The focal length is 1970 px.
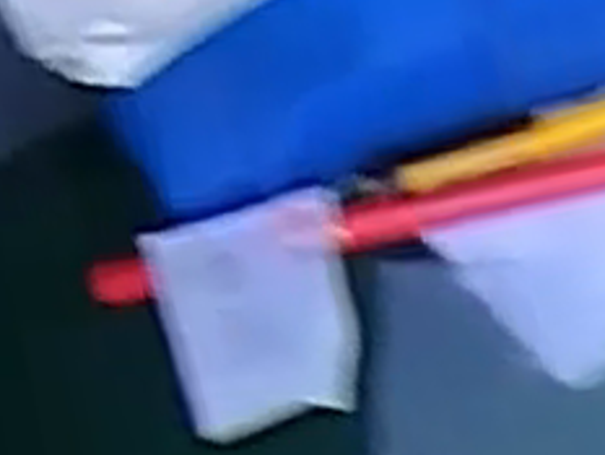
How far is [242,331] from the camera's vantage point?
43.6 cm

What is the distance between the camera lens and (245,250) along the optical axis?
44.3cm

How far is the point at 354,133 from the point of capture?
47.4 cm

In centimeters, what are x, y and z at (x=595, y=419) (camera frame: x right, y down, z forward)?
(6.2, 4.1, 41.5)

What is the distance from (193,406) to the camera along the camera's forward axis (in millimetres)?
426

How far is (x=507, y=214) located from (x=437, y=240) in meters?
0.017

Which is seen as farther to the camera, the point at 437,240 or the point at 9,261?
the point at 9,261

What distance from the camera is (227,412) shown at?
1.390 feet

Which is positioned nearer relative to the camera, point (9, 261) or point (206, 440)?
point (206, 440)

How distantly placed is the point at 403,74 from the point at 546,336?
7.2 cm

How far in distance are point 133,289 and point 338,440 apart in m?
0.063

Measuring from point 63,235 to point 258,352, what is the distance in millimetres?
77

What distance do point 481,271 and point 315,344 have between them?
1.64 inches

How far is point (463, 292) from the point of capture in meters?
0.438

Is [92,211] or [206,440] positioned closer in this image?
[206,440]

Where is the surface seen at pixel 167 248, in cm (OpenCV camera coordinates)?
(-3.0, 0.5, 44.6)

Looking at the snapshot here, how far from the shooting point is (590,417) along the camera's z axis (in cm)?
41.5

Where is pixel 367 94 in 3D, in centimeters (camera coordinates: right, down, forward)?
(1.5, -3.1, 45.7)

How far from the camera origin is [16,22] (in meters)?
0.379

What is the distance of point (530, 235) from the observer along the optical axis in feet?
1.462
